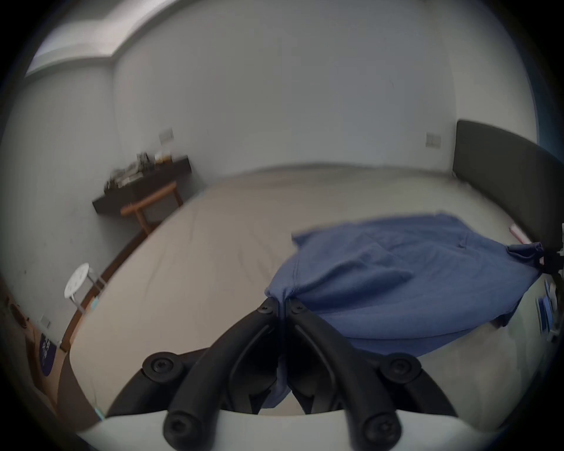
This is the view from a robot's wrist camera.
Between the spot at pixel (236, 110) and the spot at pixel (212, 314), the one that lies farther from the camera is the spot at pixel (236, 110).
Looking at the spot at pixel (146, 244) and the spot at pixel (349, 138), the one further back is the spot at pixel (349, 138).
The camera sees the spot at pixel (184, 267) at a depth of 0.43 m.
